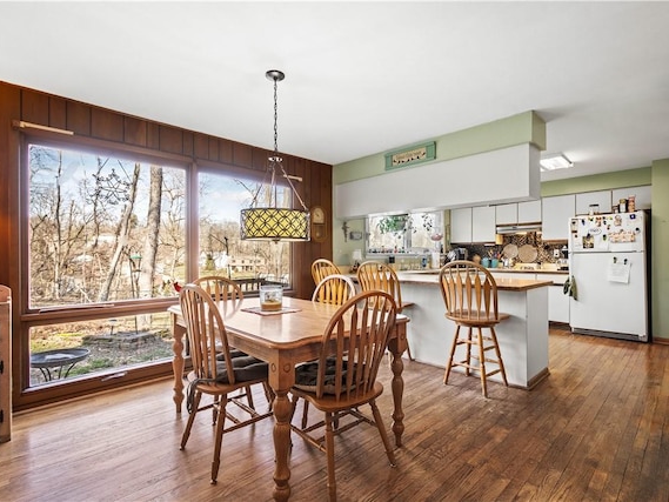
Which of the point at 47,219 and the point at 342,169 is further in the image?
the point at 342,169

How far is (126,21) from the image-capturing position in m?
1.99

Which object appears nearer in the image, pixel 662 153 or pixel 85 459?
pixel 85 459

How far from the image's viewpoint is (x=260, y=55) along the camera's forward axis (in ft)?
7.55

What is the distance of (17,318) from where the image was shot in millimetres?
2780

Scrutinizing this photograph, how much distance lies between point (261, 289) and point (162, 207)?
1.70 metres

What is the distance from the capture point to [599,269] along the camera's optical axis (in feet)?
15.3

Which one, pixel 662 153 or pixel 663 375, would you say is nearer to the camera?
pixel 663 375

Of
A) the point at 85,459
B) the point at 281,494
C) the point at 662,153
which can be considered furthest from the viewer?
the point at 662,153

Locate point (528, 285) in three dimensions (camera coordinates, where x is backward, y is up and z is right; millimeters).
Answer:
(-2961, -285, 1629)

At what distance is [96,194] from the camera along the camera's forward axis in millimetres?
3253

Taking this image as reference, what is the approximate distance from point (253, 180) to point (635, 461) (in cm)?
402

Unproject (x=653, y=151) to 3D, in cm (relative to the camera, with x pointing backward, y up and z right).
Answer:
(-412, 118, 378)

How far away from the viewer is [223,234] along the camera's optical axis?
397 centimetres

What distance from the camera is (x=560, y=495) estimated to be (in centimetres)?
165

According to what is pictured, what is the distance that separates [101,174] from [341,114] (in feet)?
7.15

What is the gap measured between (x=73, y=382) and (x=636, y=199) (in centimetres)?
682

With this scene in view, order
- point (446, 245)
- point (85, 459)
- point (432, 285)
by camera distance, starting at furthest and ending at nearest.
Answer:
point (446, 245) → point (432, 285) → point (85, 459)

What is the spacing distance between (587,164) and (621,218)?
2.70ft

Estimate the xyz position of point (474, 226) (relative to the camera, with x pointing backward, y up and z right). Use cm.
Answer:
(-623, 43, 246)

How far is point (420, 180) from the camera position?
404 cm

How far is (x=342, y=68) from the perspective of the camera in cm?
245

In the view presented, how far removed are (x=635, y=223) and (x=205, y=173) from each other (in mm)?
5221
